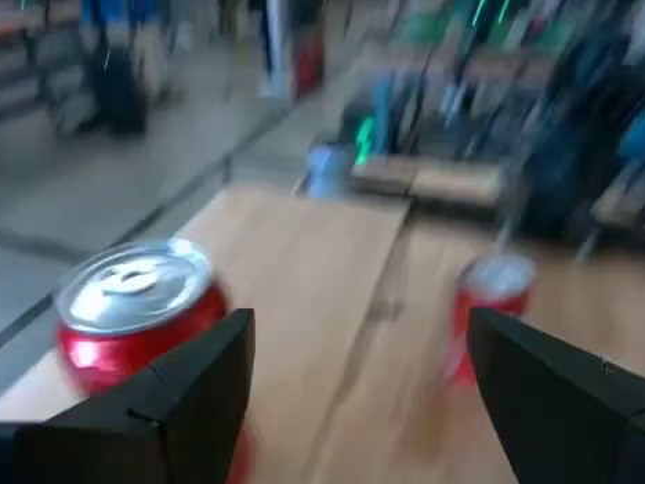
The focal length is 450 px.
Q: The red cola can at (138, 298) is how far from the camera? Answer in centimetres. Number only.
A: 15.5
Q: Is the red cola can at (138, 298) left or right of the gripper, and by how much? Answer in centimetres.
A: left by 7.5
